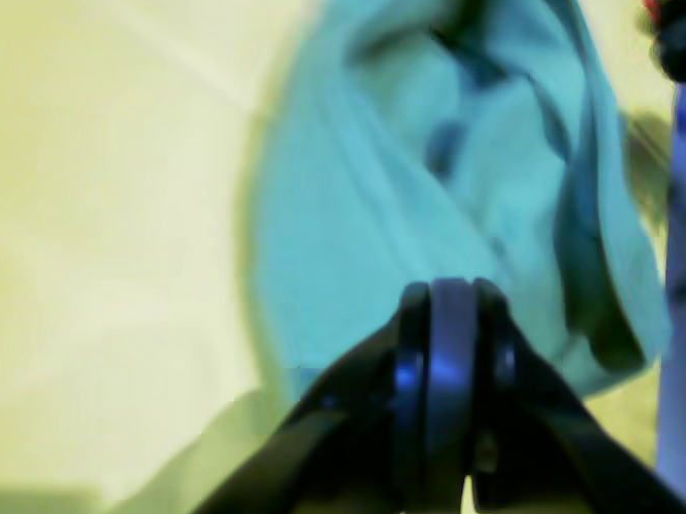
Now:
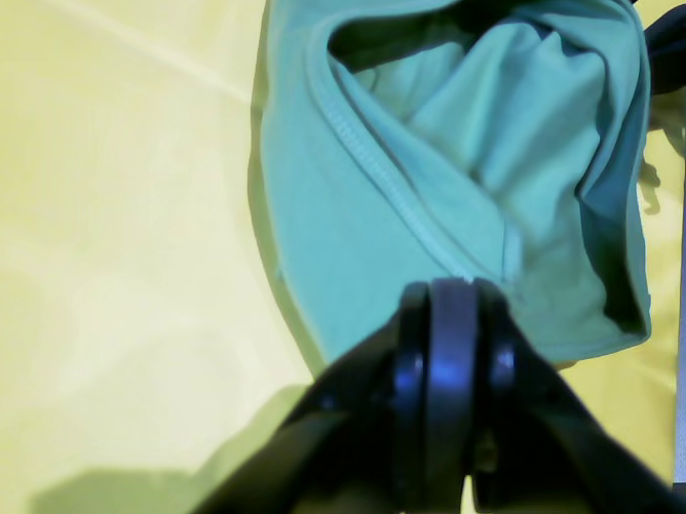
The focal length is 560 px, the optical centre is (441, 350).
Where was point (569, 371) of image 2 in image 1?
hidden
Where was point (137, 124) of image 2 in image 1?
[142, 115]
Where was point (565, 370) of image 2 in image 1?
hidden
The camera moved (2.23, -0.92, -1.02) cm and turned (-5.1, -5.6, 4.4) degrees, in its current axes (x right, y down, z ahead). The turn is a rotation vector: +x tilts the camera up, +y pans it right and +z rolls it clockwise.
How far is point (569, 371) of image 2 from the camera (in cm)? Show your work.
Same point in image 1: hidden, so can't triangulate
Depth by eye: about 30.2 cm
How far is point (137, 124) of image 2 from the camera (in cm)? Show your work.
Same point in image 1: (142, 115)
Lens distortion: small
Corrected for the turn = (142, 115) rotated by (5.1, 5.6, -4.4) degrees = (180, 89)
Shift in x = 180 - 137 = 43 px
Pixels from centre = 180 - 441 = -261 px
Depth = (focal length * move right - pixels from centre * move ahead) / shift = (560 * 2.23 - (-261) * (-1.02)) / 43 = (1248.8 - 266.22) / 43 = 982.58 / 43 = 22.9 cm
